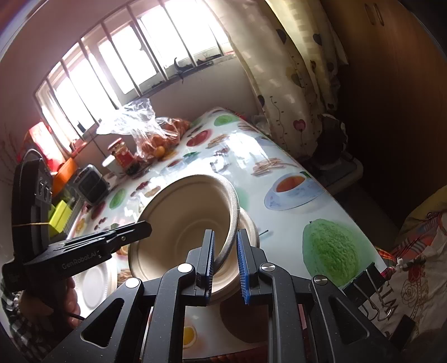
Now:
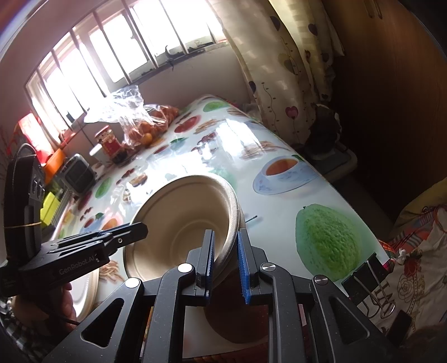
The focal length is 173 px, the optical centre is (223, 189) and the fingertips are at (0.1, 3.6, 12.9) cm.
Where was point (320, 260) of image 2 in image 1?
[323, 269]
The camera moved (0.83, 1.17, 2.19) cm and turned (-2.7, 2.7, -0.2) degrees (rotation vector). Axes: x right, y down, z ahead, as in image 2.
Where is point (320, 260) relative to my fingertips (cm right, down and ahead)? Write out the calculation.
Match in image 1: (323, 269)
Lens distortion: too large to triangulate
Depth ≈ 13.9 cm
Right of the camera ≈ 9.5 cm
Down from the camera ≈ 6.9 cm
From the fingertips = (right, down, depth) - fingertips = (9.5, 6.9, 13.9) - (0.1, 3.6, 12.9) = (9.4, 3.3, 1.0) cm
Between the fingers? no
